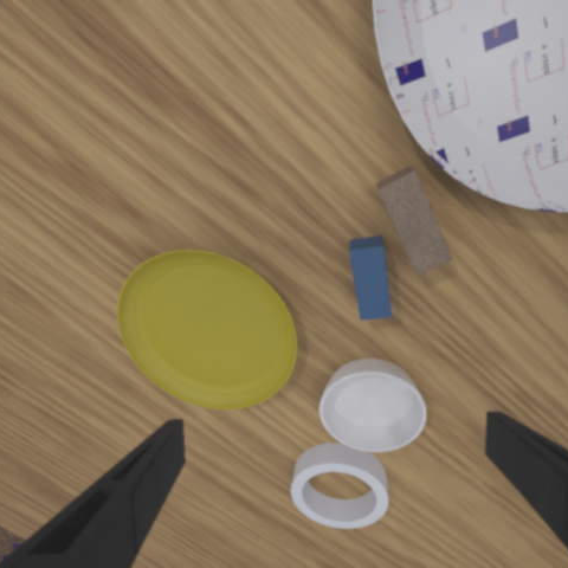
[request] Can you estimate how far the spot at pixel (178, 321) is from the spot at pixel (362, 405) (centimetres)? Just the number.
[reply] 19
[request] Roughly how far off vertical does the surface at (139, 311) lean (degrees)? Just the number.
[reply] 66
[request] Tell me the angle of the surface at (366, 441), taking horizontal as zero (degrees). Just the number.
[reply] 80
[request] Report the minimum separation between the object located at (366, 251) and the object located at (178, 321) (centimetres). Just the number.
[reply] 5
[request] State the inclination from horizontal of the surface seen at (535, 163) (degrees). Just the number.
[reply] 25
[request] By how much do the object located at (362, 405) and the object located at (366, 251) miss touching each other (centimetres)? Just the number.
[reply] 5
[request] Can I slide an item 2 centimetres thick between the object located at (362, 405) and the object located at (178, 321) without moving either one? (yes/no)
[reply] Yes
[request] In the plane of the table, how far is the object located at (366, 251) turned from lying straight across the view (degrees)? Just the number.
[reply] 77
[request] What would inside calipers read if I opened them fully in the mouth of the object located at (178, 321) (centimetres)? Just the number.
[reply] 16
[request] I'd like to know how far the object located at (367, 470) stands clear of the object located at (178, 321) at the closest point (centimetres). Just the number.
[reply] 8
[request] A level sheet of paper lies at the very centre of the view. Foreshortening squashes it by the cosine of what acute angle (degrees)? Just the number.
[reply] 27
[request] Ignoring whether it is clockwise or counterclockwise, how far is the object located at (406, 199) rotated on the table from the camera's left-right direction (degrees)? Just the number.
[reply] 60
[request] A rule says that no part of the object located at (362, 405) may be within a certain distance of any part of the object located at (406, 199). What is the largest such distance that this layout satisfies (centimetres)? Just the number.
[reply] 9
